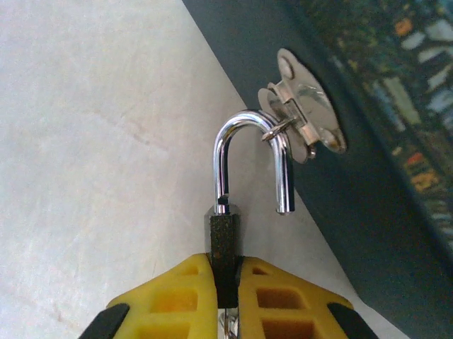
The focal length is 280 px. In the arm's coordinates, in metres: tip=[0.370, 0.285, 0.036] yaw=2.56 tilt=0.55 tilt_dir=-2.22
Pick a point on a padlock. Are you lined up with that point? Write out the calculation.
Padlock: pixel (224, 240)
Where the gripper would land: (225, 261)
Error right in the image ≈ -0.002 m
Error up in the image ≈ 0.013 m
Image right, in the arm's axes = (cos(yaw), sin(yaw)) = (cos(2.56), sin(2.56)) = (-0.836, 0.549)
Image up, in the arm's axes = (-sin(yaw), cos(yaw)) = (-0.549, -0.836)
Move = error right × image right + error up × image up = -0.002 × (-0.836, 0.549) + 0.013 × (-0.549, -0.836) = (-0.005, -0.012) m
Target = tip + move = (0.370, 0.285) + (-0.005, -0.012) = (0.365, 0.273) m
Distance to move = √((-0.005)² + (-0.012)²) = 0.013 m
Lined up (within 0.02 m)? 0.013 < 0.02, so yes
